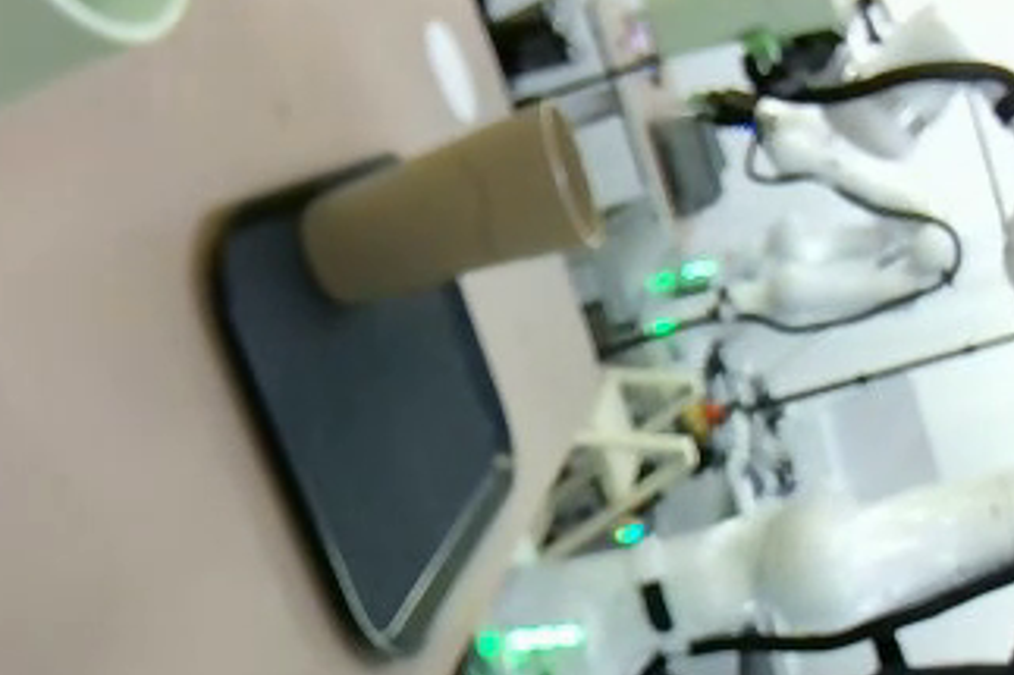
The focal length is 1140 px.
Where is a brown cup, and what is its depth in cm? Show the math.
Location: (500, 193)
Edges: (428, 156), (464, 273)
Size in pixels = √((464 − 428)² + (273 − 156)²) = 122 px
Physical size ≈ 6.8 cm
Distance = focal length × physical size ÷ size in pixels = 1140 × 6.8 ÷ 122 = 63.5 cm
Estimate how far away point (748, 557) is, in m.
1.111
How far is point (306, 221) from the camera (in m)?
0.646
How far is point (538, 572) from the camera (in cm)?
120.7
